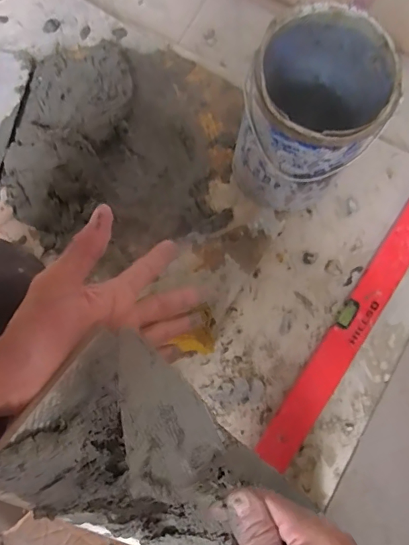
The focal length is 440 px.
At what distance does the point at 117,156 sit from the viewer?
2.421 feet

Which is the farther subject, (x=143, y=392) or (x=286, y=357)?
(x=286, y=357)

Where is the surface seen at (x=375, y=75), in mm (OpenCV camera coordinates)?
(217, -247, 655)

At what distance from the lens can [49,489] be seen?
0.279m

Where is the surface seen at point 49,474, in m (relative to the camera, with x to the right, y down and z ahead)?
(-0.104, 0.136, 0.272)

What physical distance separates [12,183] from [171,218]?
0.250m

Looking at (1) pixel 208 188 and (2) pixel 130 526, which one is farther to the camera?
(1) pixel 208 188

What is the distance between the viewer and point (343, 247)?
2.422 feet

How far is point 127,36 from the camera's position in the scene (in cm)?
80.8

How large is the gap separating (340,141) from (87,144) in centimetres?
36.3

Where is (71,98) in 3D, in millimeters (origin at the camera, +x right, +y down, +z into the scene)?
(-218, -274, 757)

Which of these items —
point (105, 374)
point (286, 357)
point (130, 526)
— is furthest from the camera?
point (286, 357)

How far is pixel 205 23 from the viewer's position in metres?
0.903

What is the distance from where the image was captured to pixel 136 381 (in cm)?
29.4

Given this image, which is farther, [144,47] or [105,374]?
[144,47]

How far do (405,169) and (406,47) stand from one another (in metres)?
0.249

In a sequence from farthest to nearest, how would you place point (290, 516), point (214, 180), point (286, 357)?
point (214, 180)
point (286, 357)
point (290, 516)

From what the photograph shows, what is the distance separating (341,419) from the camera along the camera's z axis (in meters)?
0.647

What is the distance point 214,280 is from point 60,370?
433 mm

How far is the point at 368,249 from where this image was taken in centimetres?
73.6

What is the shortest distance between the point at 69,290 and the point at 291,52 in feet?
1.826

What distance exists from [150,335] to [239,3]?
79.0cm

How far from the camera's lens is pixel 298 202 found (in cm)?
70.8
